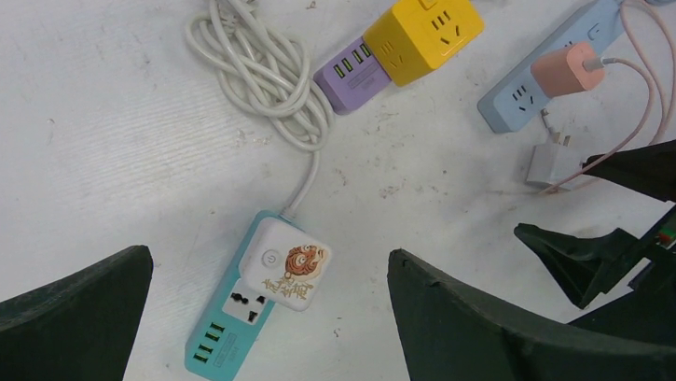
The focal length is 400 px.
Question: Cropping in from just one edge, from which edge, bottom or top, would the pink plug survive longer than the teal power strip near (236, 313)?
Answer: Bottom.

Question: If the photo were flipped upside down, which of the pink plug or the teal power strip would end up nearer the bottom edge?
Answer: The pink plug.

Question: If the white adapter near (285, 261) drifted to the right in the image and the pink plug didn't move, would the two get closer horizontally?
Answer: Yes.

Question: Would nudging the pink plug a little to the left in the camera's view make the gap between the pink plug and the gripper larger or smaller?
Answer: Smaller.

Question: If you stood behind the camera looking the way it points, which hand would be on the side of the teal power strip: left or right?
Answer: Left.

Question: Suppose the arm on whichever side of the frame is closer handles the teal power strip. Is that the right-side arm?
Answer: No.

